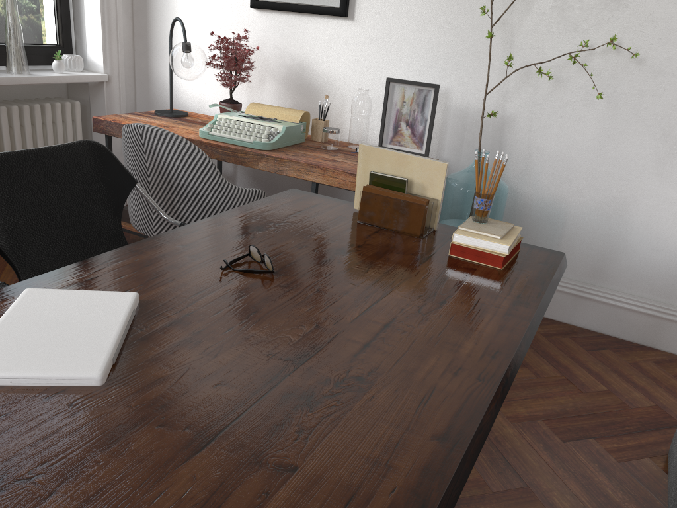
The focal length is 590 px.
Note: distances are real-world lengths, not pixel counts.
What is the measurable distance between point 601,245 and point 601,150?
1.55 feet

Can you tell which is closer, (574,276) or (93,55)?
(574,276)

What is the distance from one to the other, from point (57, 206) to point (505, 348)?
61.2 inches

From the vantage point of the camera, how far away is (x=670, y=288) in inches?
112

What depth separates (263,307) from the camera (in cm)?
128

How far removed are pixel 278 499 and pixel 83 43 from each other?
12.7ft

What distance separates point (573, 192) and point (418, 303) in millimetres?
1899

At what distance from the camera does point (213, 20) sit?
142 inches

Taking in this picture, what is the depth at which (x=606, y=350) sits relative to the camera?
2.87 metres

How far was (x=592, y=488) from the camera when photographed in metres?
1.95

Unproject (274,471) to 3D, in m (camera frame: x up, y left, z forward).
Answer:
(-0.29, 0.09, 0.82)

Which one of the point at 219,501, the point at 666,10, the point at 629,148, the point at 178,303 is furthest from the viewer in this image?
the point at 629,148

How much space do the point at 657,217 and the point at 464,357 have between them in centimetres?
211

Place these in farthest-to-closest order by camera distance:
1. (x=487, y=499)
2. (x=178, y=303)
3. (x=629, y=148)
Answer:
(x=629, y=148) → (x=487, y=499) → (x=178, y=303)

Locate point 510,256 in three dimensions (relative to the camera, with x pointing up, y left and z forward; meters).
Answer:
(0.03, -0.50, 1.70)

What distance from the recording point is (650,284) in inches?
114

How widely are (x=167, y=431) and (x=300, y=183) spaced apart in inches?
114

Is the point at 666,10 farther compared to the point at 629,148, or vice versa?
the point at 629,148

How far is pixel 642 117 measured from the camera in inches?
106

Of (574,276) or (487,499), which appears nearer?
(487,499)

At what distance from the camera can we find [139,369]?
1016mm

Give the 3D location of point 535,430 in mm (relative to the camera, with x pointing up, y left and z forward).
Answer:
(-617, -745, 2214)

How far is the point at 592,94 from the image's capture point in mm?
2764
